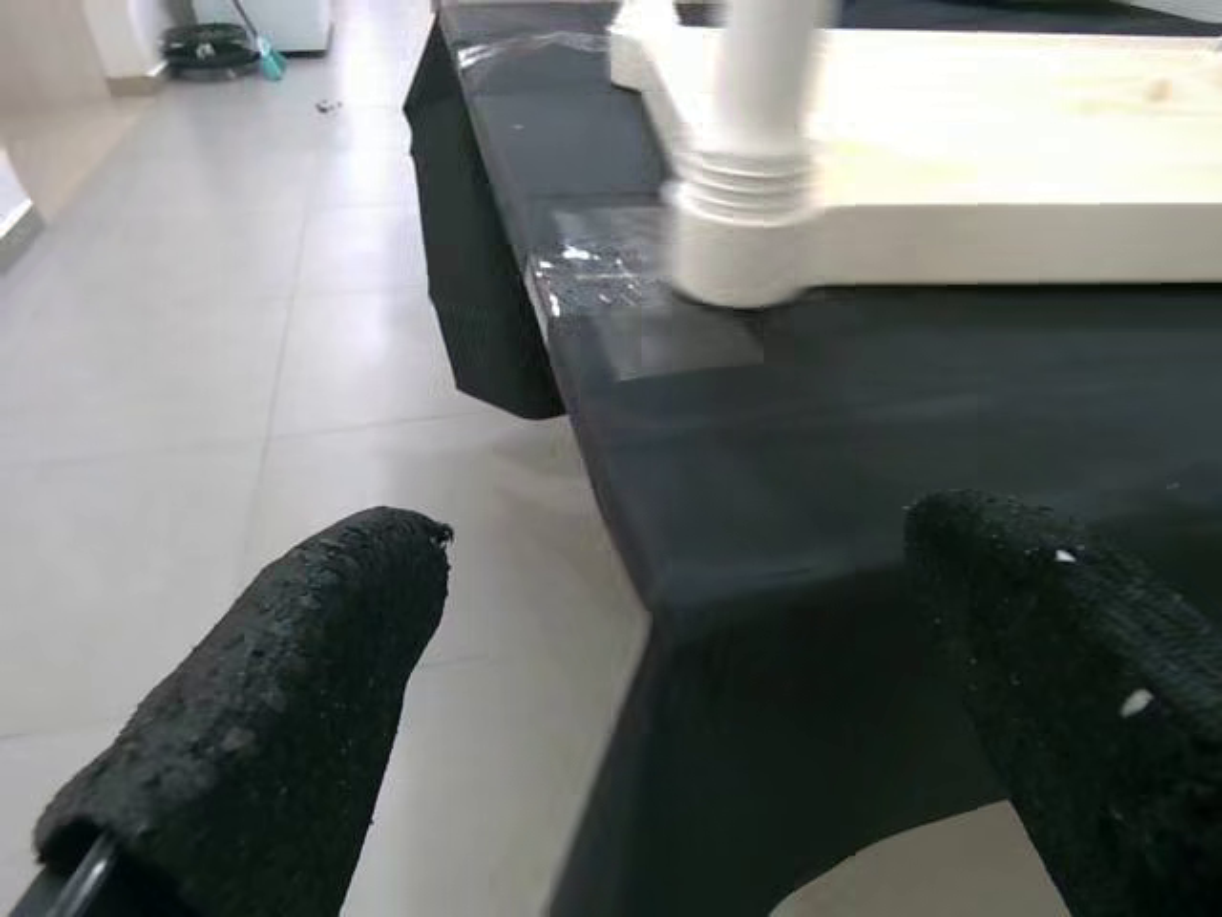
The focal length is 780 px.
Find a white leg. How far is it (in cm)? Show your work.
Pixel: (739, 199)
Opposite edges: (692, 143), (809, 156)
Size in the image = √((809 − 692)² + (156 − 143)²) = 118 px
True size ≈ 3.8 cm
Distance from the camera = focal length × true size ÷ size in the image = 780 × 3.8 ÷ 118 = 25.1 cm
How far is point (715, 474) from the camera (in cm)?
20.0
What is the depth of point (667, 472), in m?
0.201
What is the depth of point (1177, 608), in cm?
6.8
